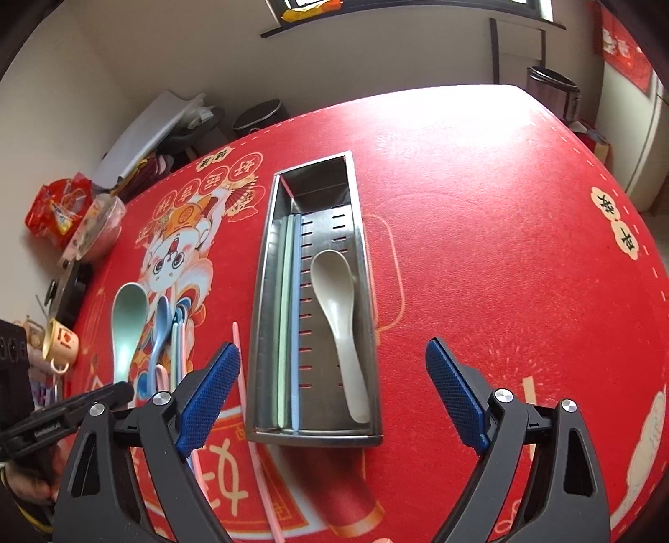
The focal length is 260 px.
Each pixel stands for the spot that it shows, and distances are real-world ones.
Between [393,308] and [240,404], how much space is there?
165 millimetres

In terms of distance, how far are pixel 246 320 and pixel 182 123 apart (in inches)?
40.60

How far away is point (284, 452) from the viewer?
177 millimetres

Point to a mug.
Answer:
(61, 345)

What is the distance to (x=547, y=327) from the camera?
0.514ft

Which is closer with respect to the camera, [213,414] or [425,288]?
[213,414]

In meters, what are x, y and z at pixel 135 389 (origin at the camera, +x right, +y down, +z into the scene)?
(-0.265, 0.153, 0.254)

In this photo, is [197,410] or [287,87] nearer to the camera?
[197,410]

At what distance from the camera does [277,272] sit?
244mm

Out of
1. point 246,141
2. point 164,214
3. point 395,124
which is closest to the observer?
point 395,124

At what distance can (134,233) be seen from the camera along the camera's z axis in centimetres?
46.5

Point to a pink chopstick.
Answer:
[243,389]

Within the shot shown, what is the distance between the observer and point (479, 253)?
0.688ft

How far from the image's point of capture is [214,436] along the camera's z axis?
0.651ft

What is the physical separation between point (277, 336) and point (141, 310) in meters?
0.13

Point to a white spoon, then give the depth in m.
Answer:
(339,309), 0.210 m

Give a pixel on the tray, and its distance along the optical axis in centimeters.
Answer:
(268, 259), 23.2 centimeters

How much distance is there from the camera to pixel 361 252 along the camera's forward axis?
200 millimetres

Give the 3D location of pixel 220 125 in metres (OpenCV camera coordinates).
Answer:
(-0.549, -0.764, 1.055)

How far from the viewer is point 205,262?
319mm

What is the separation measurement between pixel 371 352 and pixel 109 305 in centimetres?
50.4

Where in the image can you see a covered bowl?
(98, 230)
